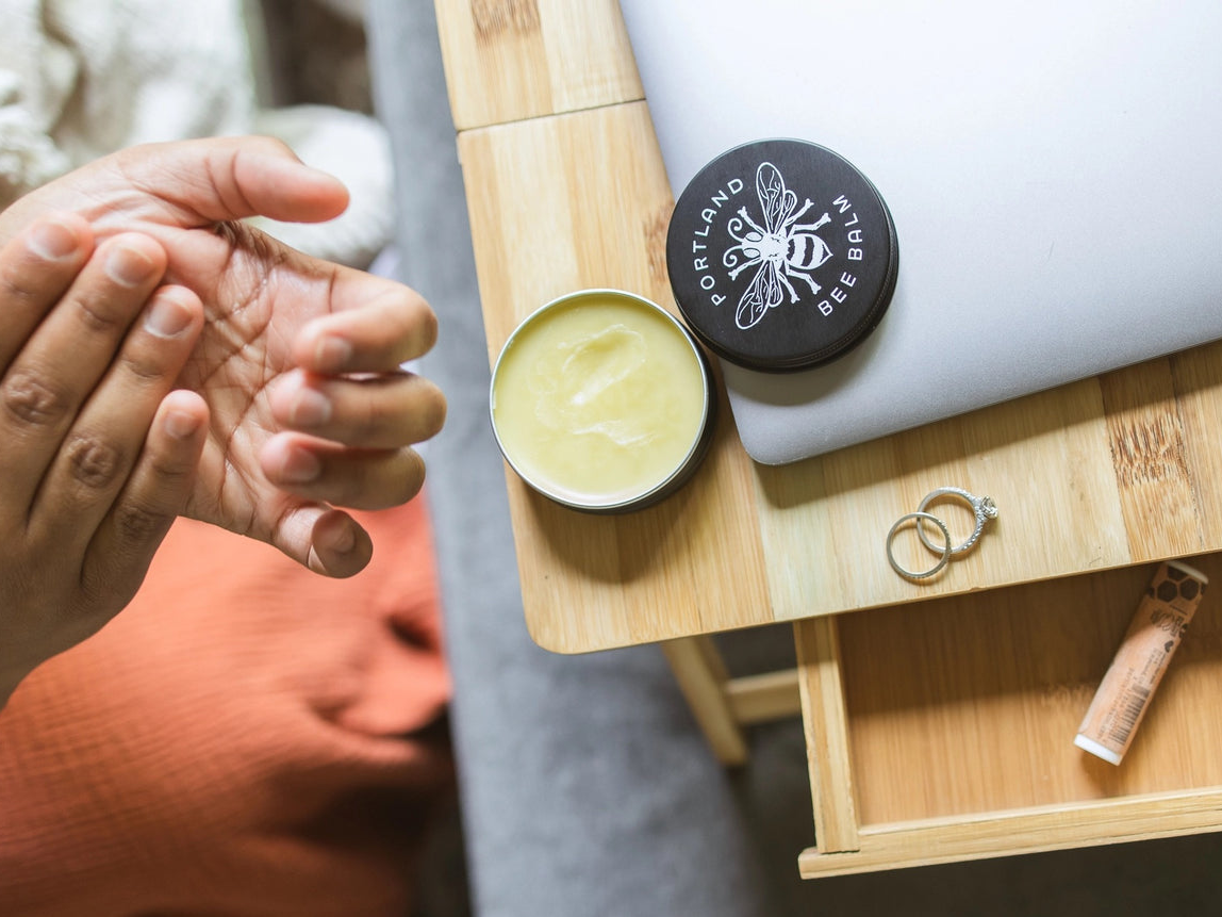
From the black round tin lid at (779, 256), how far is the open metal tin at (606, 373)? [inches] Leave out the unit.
2.5

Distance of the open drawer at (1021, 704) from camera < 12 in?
no

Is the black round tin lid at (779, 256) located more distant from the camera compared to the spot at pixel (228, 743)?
no

